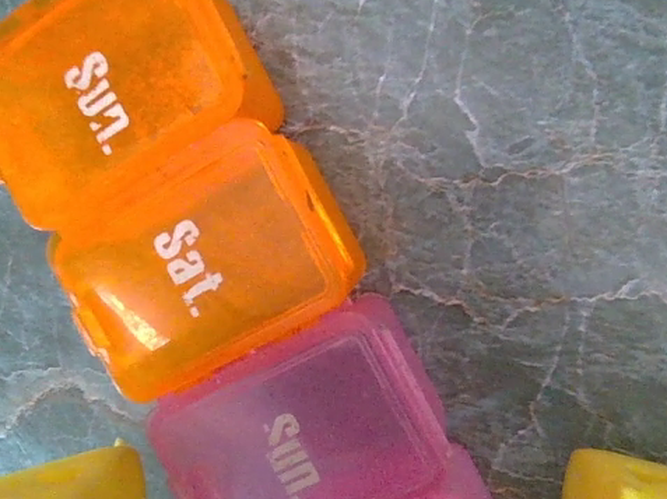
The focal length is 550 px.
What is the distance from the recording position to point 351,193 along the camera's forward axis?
94 mm

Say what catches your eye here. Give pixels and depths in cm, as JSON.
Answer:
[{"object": "containers", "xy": [264, 357], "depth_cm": 7.6}]

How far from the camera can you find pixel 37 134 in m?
0.080

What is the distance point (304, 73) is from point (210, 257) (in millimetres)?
38

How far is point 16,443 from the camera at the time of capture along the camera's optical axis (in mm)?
113

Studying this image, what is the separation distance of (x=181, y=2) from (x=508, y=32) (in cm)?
4.9

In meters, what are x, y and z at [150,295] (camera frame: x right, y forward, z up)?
(-0.026, 0.078, -0.007)

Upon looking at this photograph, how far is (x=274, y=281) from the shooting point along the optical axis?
0.074 m

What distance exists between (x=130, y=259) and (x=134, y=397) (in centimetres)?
2.1

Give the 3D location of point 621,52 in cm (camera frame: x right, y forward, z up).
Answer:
(4.4, 8.3, 3.0)

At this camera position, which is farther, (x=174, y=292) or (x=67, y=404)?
(x=67, y=404)

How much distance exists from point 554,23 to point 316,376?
0.065 meters

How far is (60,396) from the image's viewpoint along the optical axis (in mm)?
110

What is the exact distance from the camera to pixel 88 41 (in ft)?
0.253

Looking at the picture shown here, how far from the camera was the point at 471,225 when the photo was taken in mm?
90

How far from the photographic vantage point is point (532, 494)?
3.63 inches

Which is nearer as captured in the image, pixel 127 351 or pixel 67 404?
pixel 127 351
